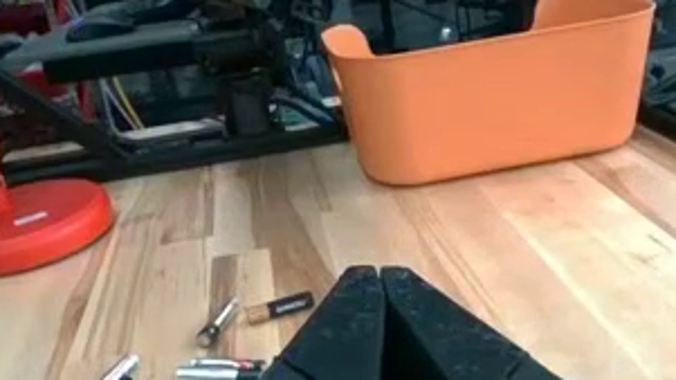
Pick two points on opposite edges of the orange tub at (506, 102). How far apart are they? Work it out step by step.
Actual size ≈ 24.4 cm
Edge pixels: (346, 110), (643, 61)
Apparent size = √((643 - 346)² + (110 - 61)²) = 301 px
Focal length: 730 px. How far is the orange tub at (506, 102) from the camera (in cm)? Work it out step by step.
Distance = focal length · actual size / apparent size = 730 · 24.4 / 301 = 59.2 cm
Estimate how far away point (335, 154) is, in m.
0.725
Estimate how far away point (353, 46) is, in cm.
67.5
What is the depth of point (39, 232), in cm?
57.5
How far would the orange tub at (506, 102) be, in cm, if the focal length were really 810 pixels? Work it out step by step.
Distance = focal length · actual size / apparent size = 810 · 24.4 / 301 = 65.7 cm
